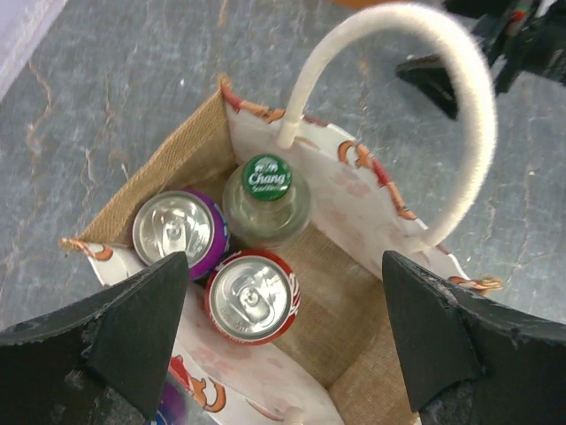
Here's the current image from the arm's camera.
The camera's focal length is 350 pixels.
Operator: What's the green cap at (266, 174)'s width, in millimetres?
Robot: around 26 millimetres
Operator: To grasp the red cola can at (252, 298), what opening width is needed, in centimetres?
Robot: around 6.0 centimetres
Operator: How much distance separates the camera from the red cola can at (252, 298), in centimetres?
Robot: around 22.3 centimetres
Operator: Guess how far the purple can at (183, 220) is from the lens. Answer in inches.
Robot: around 9.1 inches
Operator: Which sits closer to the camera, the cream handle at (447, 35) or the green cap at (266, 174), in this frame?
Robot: the cream handle
